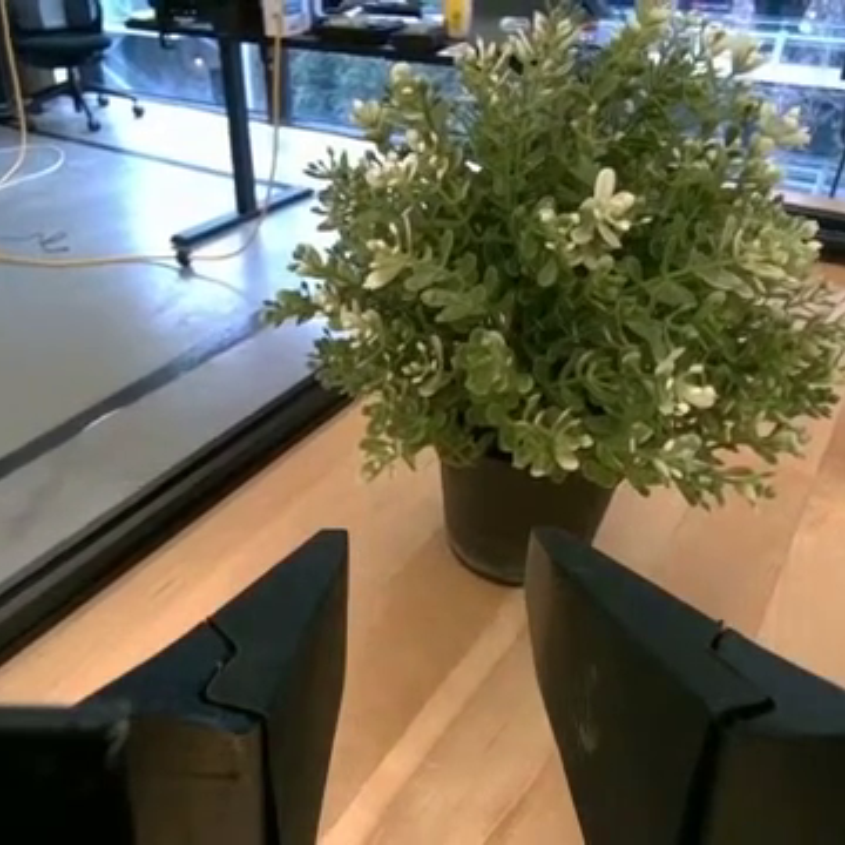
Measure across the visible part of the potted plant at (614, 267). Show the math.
Real span ~ 15.1 cm
Edges: (317, 375), (783, 206)
Span in the image = sqrt((783 - 317)**2 + (375 - 206)**2) = 496 px
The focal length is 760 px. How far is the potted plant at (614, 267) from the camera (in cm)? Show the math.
Distance = focal length * real span / span in the image = 760 * 15.1 / 496 = 23.1 cm
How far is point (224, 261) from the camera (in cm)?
266.5
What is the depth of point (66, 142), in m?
3.754
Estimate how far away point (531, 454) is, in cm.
22.1
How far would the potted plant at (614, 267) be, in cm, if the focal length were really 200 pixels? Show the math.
Distance = focal length * real span / span in the image = 200 * 15.1 / 496 = 6.1 cm
